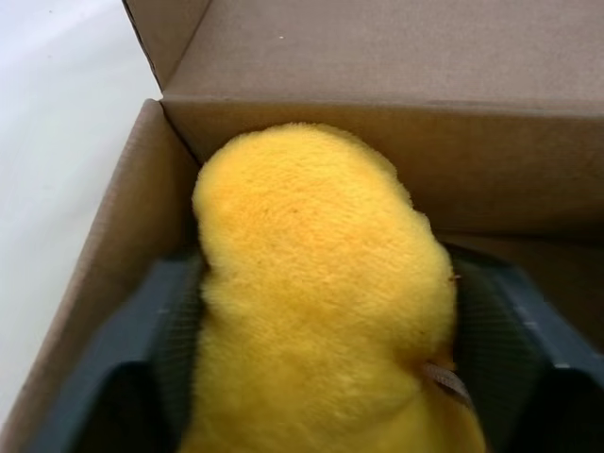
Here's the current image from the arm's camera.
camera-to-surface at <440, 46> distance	3.8 inches
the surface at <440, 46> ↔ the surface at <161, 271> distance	3.5 inches
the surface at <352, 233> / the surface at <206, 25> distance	3.3 inches
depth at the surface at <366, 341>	2.7 inches
